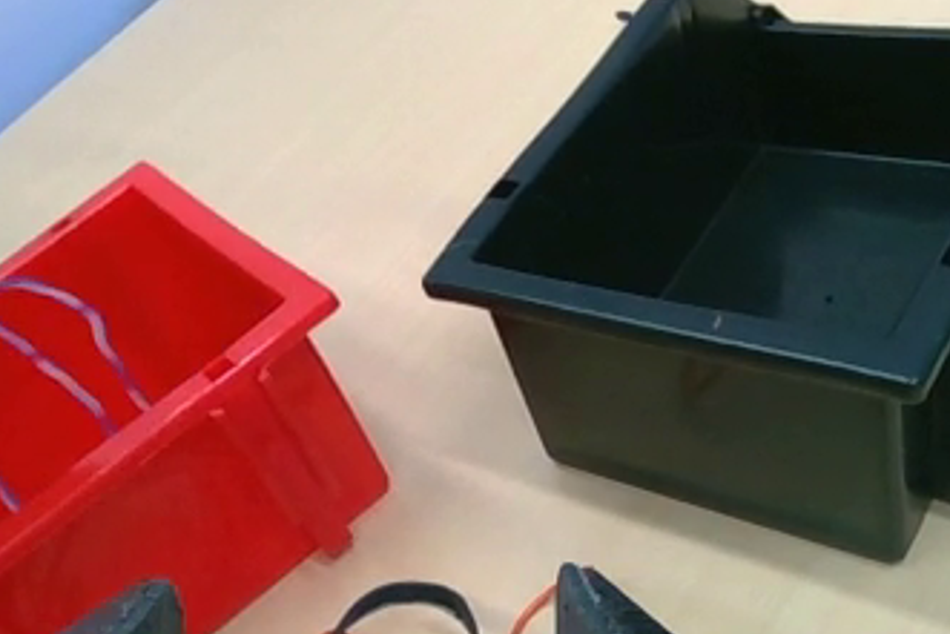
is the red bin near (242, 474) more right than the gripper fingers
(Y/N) N
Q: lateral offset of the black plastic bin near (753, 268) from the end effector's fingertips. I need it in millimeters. 113 mm to the right
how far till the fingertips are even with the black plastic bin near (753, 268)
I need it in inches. 7.3 in
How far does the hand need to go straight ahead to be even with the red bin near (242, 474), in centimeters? 10.4 cm
